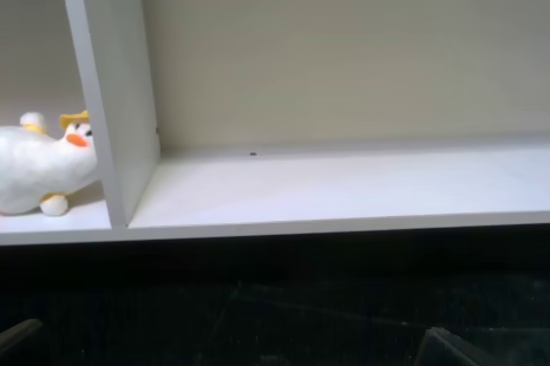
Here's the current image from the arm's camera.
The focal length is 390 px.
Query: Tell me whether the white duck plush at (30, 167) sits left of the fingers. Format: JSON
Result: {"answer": true}
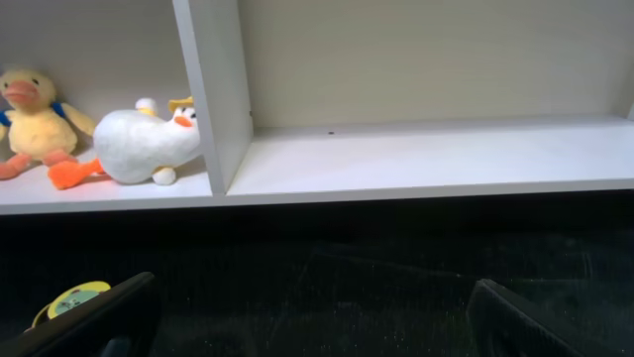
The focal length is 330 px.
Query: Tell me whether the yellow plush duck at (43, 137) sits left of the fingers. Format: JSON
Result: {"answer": true}
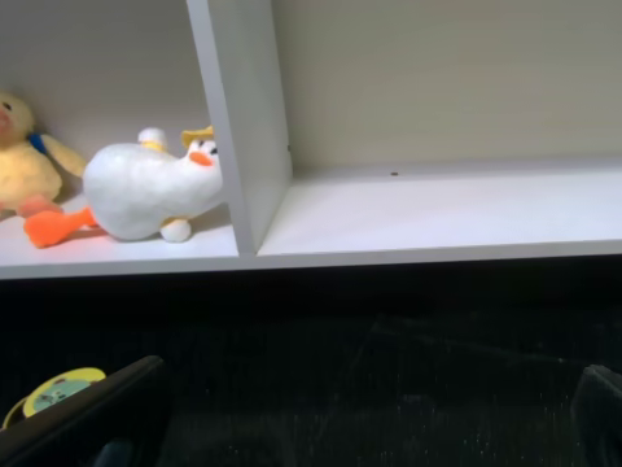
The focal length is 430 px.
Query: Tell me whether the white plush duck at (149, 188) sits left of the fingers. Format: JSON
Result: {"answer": true}
